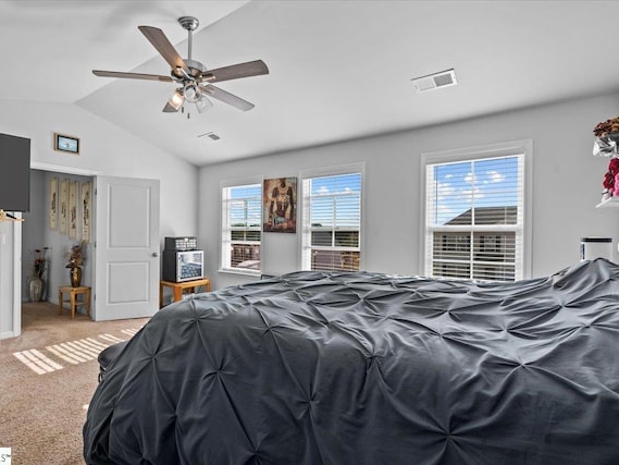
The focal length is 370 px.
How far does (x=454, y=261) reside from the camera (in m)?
4.05

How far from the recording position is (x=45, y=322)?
487 centimetres

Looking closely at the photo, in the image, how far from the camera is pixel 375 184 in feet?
14.8

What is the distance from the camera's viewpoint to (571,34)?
258 centimetres

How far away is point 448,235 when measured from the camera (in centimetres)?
409

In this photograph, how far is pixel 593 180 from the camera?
10.7 ft

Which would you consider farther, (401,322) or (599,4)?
(599,4)

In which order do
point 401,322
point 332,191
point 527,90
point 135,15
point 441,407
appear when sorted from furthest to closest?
point 332,191
point 527,90
point 135,15
point 401,322
point 441,407

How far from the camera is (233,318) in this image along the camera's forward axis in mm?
1450

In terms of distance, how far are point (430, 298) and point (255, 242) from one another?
4378mm

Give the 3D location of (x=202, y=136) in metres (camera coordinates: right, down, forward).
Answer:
(-1.52, -1.36, 5.30)

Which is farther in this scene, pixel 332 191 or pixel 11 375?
pixel 332 191

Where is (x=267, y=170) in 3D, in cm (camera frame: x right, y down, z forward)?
(-64, -93, 560)

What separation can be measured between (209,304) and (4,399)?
7.03 ft

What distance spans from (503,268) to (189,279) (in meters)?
4.30

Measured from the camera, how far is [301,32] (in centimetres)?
295

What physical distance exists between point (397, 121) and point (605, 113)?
1.79 meters

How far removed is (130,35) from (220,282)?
13.2 feet

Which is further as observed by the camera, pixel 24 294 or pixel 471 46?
pixel 24 294

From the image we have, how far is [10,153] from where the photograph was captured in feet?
12.3

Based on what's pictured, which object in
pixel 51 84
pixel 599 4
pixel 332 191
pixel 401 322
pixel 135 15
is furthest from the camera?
pixel 332 191

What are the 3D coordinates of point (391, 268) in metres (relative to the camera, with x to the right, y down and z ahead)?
(0.95, 0.42, 4.39)

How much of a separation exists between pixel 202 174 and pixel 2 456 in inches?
199
